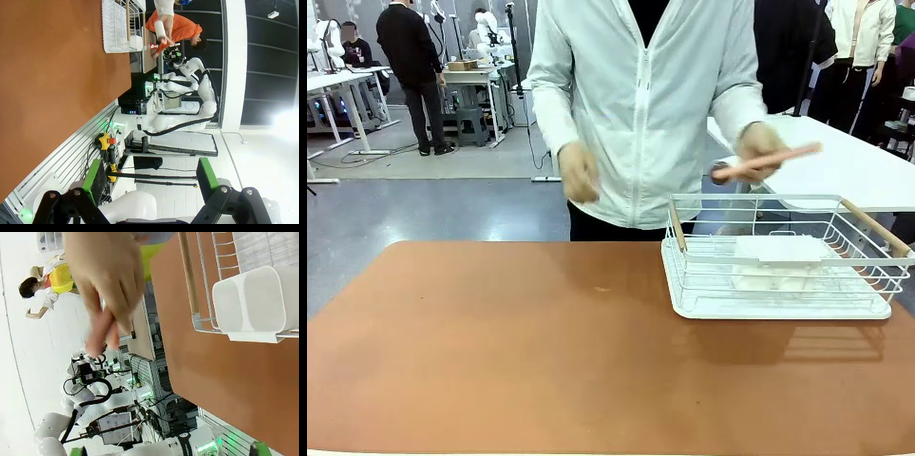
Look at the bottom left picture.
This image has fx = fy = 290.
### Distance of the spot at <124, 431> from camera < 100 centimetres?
No

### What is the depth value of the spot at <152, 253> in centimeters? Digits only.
320

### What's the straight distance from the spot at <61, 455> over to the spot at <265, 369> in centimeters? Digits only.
83

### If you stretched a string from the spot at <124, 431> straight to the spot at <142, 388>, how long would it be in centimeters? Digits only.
134

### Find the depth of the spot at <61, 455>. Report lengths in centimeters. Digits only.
102

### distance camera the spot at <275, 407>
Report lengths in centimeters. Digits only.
55

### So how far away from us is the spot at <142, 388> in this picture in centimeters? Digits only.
233

